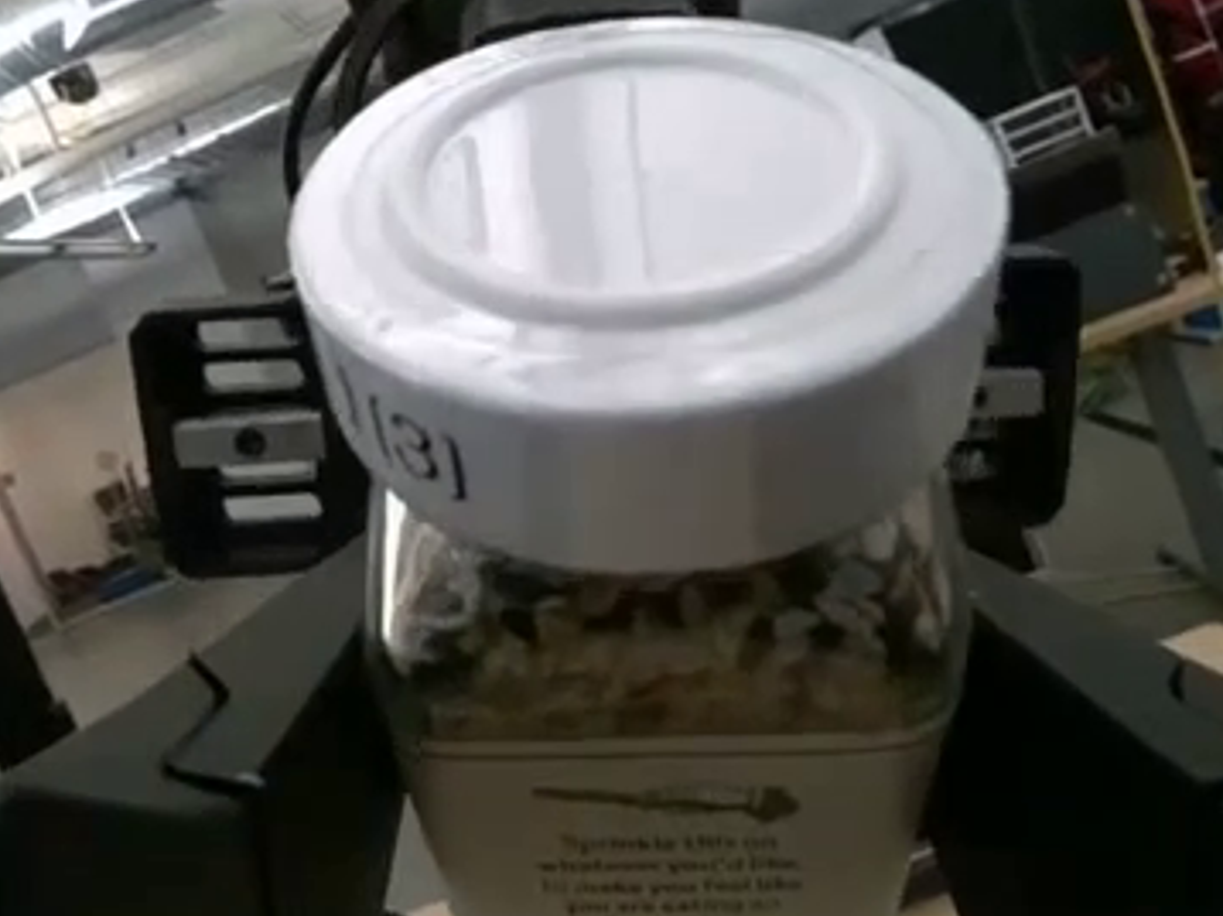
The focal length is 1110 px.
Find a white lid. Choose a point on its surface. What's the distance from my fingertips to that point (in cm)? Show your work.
Where the fingertips would meet: at (642, 570), depth ≈ 10.9 cm
White lid: at (647, 237), depth ≈ 7.0 cm
Forward = object depth − fingertip depth = 7.0 − 10.9 = -3.9 cm
Right of the fingertips ≈ -0.3 cm
Down from the fingertips ≈ -2.8 cm
Total distance = √(forward² + right² + down²) = √((-3.9)² + (-0.3)² + (-2.8)²) = 4.8 cm
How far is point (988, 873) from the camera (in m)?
0.080
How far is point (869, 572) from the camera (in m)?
0.075
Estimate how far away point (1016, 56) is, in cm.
468.5
